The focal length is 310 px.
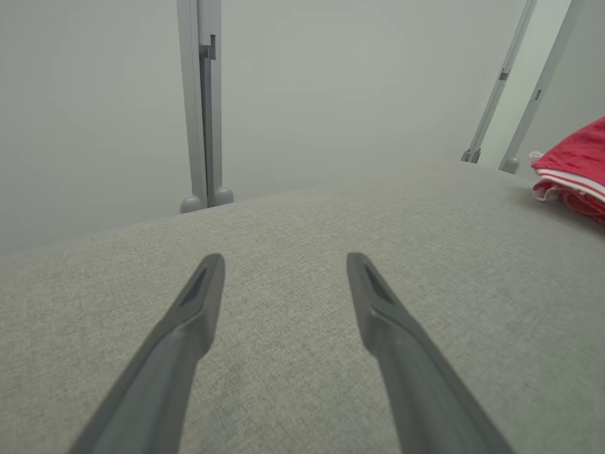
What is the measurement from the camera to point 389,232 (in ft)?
0.92

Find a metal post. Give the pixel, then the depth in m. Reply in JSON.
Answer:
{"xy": [202, 101], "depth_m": 0.550}

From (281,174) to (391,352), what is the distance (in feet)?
2.18

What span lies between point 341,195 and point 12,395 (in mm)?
317

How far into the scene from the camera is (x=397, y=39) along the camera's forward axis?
2.414ft

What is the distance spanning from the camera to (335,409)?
13.3 cm

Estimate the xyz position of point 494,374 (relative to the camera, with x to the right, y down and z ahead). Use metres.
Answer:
(0.103, 0.079, 0.160)

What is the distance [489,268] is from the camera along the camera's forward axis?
0.823 ft

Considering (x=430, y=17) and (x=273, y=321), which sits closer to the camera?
(x=273, y=321)

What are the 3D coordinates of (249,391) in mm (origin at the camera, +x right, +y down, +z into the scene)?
(-24, 76, 136)

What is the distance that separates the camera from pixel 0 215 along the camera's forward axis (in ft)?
1.36

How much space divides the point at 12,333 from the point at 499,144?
4.621 ft

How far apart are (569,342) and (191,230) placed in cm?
28.2

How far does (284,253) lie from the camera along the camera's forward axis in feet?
0.77

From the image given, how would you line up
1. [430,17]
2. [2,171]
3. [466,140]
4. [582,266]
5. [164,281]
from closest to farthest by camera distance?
[164,281], [582,266], [2,171], [430,17], [466,140]

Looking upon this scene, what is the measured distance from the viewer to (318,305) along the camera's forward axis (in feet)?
0.62

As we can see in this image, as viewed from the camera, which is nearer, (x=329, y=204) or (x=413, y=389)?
(x=413, y=389)

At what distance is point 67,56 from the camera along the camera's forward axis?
39.2 centimetres
